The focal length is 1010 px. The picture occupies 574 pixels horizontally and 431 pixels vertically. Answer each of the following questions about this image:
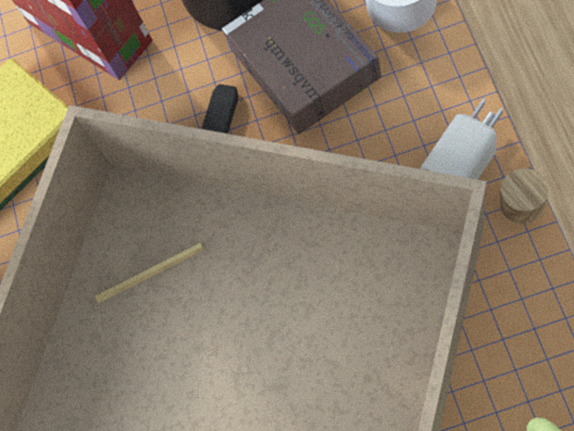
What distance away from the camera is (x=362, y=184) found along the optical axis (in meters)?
0.60

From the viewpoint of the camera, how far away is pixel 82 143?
0.64 m

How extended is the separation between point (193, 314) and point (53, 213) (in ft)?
0.35

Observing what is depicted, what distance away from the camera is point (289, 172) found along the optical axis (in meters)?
0.61

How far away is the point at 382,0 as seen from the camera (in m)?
0.67

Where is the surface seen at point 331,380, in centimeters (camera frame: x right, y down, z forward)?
(2.7, 10.0, 61.0)

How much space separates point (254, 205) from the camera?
0.66m

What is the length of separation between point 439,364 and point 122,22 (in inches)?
12.65

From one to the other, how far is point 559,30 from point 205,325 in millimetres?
1165

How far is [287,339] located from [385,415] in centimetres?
7.6

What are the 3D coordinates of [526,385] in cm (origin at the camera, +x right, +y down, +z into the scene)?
(14.1, 10.0, 59.4)

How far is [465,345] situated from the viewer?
23.94 inches

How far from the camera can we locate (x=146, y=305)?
0.65 meters

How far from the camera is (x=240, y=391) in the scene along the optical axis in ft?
2.02
